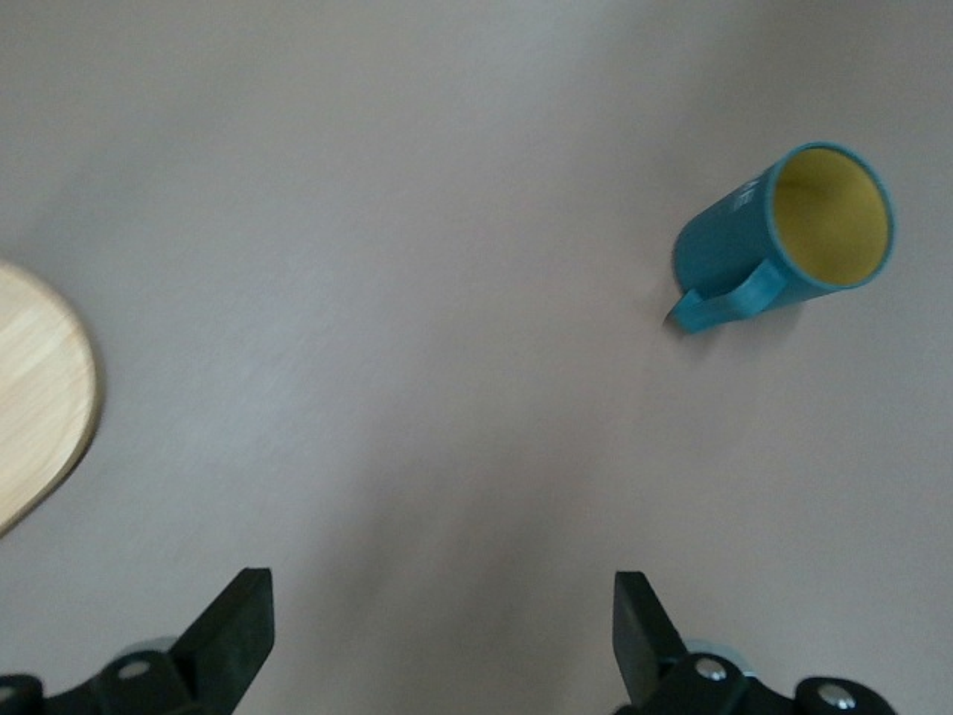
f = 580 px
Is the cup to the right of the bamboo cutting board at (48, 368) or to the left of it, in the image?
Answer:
Right.
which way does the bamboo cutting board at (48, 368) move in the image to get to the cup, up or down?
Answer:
Up.
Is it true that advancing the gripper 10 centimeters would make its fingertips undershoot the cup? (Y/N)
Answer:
Y.
